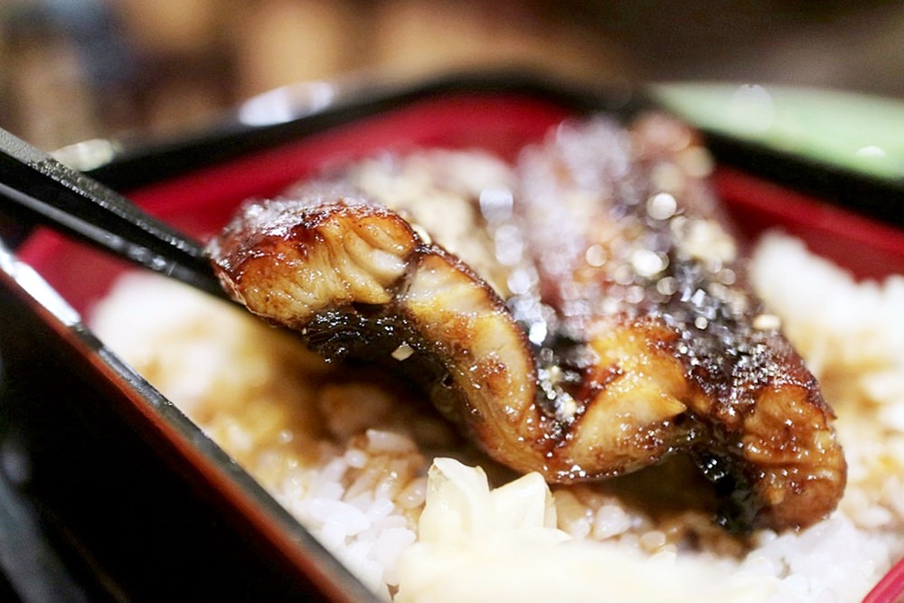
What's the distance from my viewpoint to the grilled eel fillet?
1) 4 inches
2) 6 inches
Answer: 2
